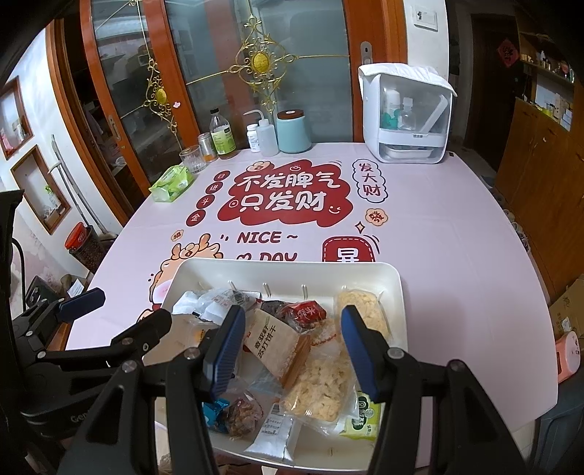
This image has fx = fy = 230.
<question>Range to point [375, 203]? No need to be exact.</question>
<answer>474 mm.</answer>
<question>Let me know the depth of point [321, 105]. No need to be exact.</question>
<answer>656 mm.</answer>
<question>Find the distance between the white cracker packet at [272, 341] and the camera. No need to be exact.</question>
<answer>247 mm.</answer>
<question>the camera and point [118, 255] less than 200 mm apart?</question>
<answer>No.</answer>
<question>How far away does the red candy at [307, 314] sit from the point where this was shot? No need to be exact.</question>
<answer>266 mm.</answer>
<question>Tell me how much more distant point [177, 153] is than point [269, 292]. No need to be exact.</question>
<answer>529 mm.</answer>
